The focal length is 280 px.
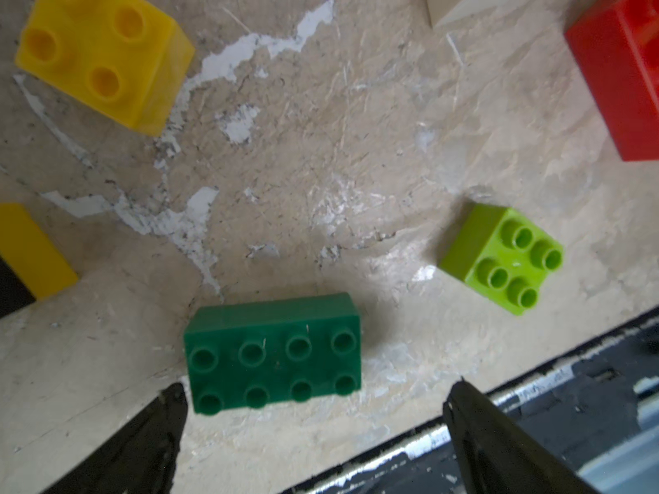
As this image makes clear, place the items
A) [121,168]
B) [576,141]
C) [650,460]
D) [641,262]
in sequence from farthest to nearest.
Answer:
[650,460], [641,262], [576,141], [121,168]

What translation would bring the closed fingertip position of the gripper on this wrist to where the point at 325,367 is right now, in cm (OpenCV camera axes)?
(0.0, -0.7, 0.8)

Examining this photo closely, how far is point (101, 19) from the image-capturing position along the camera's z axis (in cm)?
7.3

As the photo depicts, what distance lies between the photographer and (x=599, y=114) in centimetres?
12.4

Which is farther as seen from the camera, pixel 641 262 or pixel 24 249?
pixel 641 262

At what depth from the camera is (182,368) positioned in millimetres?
118

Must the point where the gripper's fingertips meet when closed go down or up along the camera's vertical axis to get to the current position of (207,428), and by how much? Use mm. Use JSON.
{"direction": "down", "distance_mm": 28}

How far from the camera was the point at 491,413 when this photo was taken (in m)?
0.079

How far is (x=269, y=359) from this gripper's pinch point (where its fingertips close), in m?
0.023

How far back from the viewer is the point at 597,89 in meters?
0.118

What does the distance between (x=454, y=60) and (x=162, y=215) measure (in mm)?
127

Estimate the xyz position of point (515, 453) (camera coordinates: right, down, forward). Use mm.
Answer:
(45, 47, 69)

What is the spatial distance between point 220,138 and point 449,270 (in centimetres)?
10.4

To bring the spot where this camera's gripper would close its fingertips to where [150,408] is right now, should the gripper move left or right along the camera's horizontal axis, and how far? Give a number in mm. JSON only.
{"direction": "left", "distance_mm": 49}

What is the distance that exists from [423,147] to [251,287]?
9.0 cm

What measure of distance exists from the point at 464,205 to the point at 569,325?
88mm

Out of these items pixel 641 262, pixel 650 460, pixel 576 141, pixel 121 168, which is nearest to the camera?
pixel 121 168

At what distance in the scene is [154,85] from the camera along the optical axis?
0.080m

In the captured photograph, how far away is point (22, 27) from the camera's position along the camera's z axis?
3.35 inches

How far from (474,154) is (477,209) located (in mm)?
22

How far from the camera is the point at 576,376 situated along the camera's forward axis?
0.503ft

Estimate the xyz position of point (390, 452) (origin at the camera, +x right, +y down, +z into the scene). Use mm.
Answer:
(31, 98, 144)

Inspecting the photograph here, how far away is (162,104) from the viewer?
89mm

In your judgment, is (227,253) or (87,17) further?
(227,253)

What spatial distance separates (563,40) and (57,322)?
22.9 centimetres

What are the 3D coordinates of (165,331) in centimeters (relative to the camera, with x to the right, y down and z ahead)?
(-6.8, 3.3, 11.3)

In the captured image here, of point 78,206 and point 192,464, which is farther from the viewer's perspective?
point 192,464
